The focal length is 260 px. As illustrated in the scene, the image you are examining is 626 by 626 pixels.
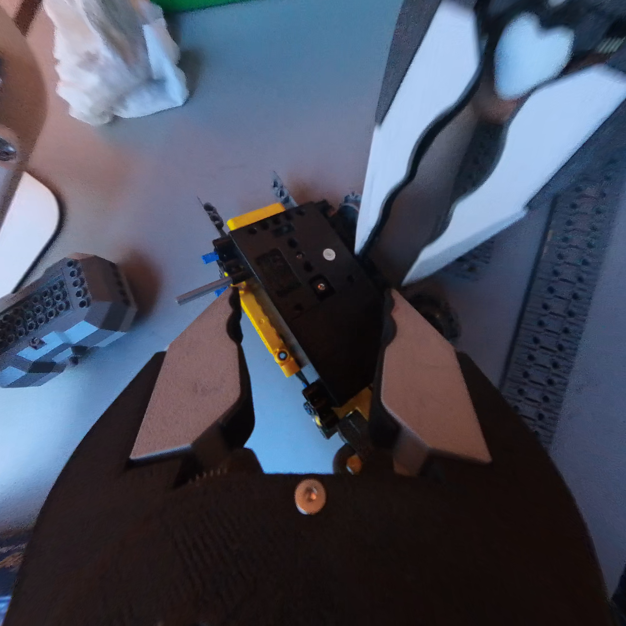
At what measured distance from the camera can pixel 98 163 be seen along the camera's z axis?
21.7 centimetres

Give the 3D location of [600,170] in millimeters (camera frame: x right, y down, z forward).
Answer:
(198, -99, 181)

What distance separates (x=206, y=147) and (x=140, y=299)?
13.3 cm

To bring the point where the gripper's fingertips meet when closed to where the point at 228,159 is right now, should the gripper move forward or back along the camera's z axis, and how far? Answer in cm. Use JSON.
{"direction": "forward", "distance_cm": 5.7}

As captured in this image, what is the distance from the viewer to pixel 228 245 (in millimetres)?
142

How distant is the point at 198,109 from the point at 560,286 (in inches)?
11.91

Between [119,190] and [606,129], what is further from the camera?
[119,190]

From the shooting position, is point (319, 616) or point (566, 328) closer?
point (319, 616)

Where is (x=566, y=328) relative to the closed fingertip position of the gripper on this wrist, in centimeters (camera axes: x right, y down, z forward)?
(17.3, 2.6, 2.7)

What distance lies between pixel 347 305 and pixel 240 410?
0.283 ft

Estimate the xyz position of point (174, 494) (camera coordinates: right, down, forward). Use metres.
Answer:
(-0.026, 0.035, 0.050)

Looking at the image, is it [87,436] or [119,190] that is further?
[119,190]

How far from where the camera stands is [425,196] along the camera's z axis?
0.196 m

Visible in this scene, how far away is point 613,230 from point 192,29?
35.7cm

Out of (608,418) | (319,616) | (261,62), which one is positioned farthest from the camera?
(261,62)

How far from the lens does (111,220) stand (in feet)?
0.701

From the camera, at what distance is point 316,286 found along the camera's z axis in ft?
0.465

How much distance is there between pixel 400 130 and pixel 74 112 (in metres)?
0.248

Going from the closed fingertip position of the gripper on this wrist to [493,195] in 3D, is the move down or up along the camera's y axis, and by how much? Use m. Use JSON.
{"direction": "up", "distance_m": 0.034}

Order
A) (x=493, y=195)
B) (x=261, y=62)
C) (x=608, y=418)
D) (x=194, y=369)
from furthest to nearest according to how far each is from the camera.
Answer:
(x=261, y=62) > (x=608, y=418) > (x=493, y=195) > (x=194, y=369)

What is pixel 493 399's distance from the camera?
0.073 metres

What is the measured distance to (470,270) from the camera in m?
0.179

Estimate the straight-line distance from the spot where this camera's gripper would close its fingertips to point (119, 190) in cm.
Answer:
19.0

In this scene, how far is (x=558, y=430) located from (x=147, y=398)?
24.7cm

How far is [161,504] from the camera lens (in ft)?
0.160

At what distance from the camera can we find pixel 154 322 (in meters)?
0.207

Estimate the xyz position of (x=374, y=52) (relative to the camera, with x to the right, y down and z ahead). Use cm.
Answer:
(4.8, -20.2, 20.4)
